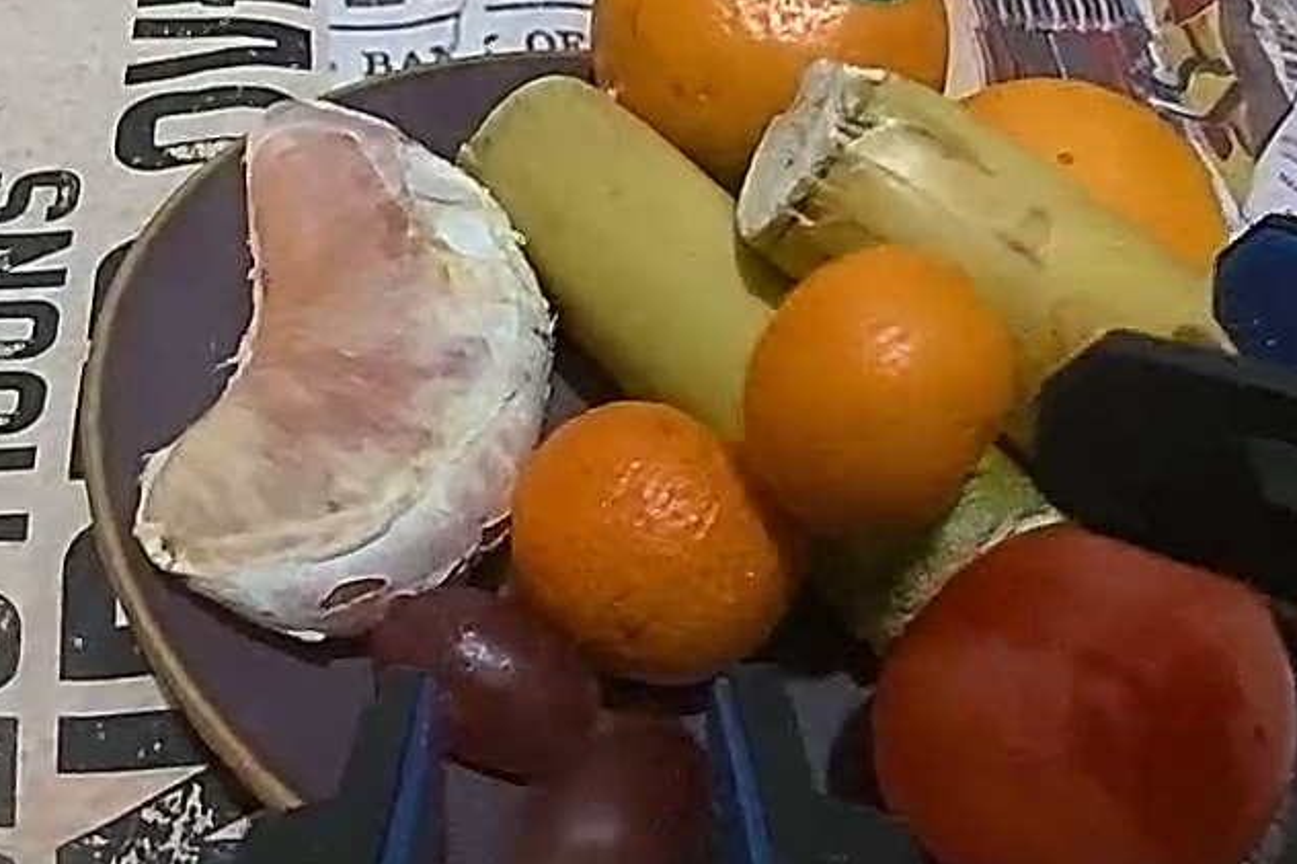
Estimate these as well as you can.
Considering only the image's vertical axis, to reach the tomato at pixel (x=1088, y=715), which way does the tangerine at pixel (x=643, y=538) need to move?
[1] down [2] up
1
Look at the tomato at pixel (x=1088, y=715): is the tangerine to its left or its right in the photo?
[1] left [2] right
1
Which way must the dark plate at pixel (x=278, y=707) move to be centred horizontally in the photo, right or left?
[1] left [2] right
2
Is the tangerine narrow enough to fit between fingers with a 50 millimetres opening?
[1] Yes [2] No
1
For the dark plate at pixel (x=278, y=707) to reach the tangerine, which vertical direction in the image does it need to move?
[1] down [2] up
2
